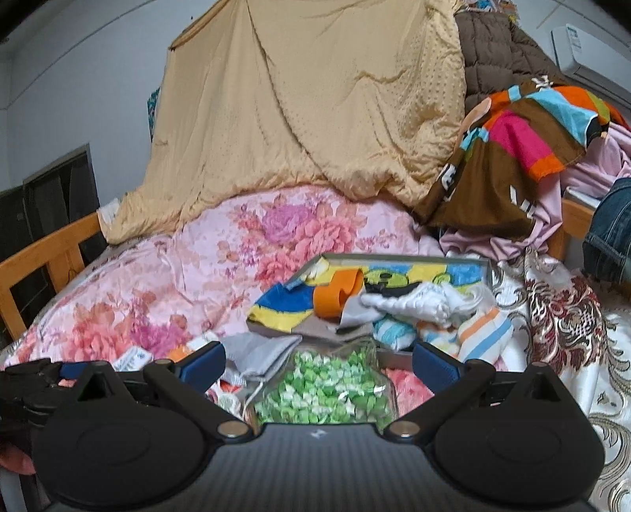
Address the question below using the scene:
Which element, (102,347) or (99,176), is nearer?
(102,347)

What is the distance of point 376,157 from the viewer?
0.74 meters

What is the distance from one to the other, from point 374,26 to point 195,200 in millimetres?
928

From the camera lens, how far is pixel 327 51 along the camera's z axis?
2.823 feet

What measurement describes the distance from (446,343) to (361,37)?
1106 millimetres

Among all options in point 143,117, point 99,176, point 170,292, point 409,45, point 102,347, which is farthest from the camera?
point 99,176

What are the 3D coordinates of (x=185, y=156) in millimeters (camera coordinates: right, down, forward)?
(-498, -441, 949)

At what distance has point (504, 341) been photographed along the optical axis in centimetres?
27.8

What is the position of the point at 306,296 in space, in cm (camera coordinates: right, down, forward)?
(-2.5, 4.1, 55.5)

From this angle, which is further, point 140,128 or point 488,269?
point 140,128

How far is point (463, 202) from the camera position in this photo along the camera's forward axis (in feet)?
1.68

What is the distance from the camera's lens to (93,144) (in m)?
1.18

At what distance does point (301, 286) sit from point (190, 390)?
50.5cm

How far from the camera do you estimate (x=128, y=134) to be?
3.783 feet

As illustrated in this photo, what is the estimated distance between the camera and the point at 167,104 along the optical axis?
98.5 cm

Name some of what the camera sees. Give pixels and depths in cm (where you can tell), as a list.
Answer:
- grey drawstring pouch (260, 352): 33.7 cm
- beige quilt (308, 102): 87.1 cm
- blue-yellow towel (282, 305): 52.1 cm
- shallow grey tray (406, 258): 55.0 cm
- wooden bed rail (47, 252)
- orange roll (335, 295): 38.7 cm

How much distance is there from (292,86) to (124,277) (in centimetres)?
82.5

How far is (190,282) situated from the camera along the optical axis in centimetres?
62.1
